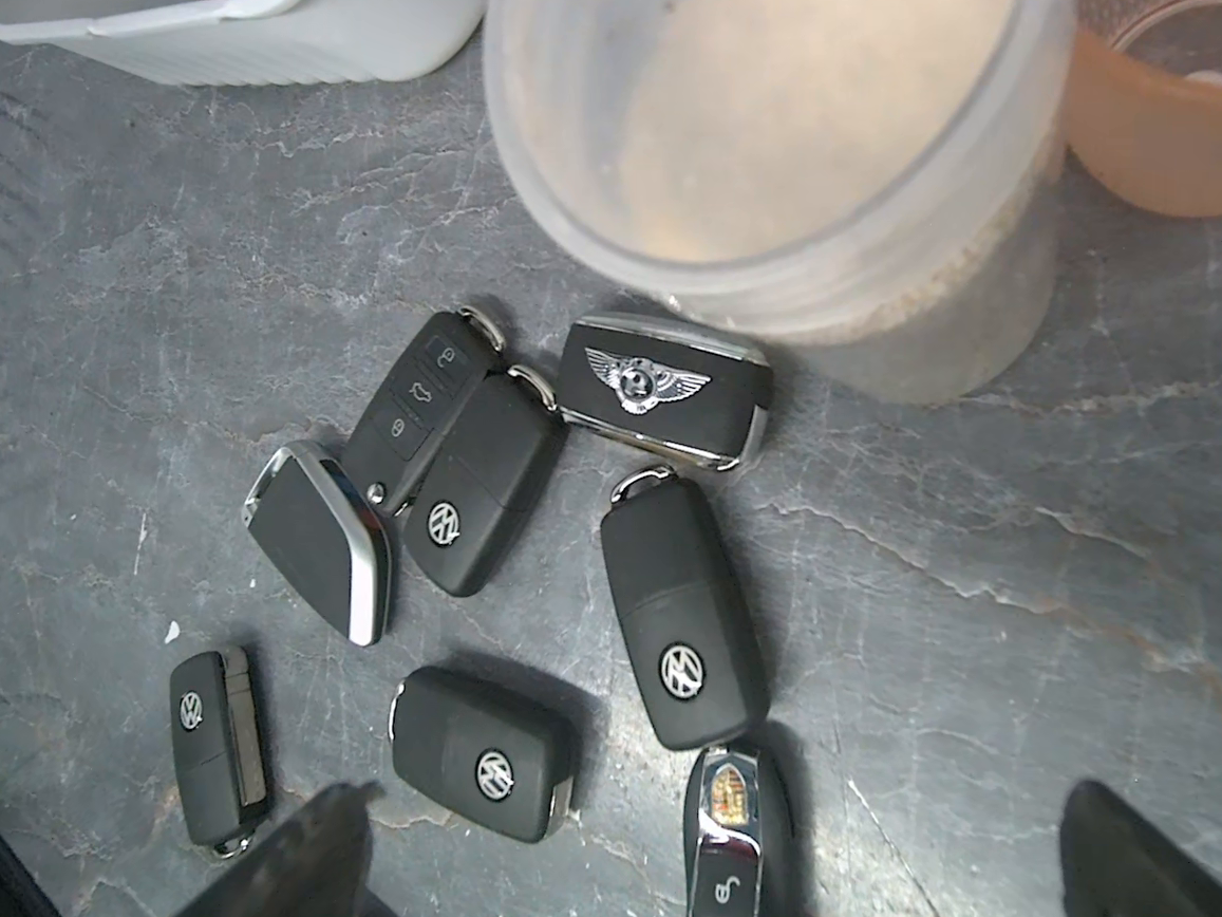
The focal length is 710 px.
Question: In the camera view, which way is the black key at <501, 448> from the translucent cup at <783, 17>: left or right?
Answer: left

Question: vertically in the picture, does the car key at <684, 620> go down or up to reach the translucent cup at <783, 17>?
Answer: up

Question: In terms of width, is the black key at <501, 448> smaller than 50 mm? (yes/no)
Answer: Yes.

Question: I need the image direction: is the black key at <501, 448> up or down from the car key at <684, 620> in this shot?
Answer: up

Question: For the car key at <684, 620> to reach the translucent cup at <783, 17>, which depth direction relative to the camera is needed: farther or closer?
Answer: closer

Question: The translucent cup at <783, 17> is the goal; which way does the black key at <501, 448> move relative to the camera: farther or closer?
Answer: closer

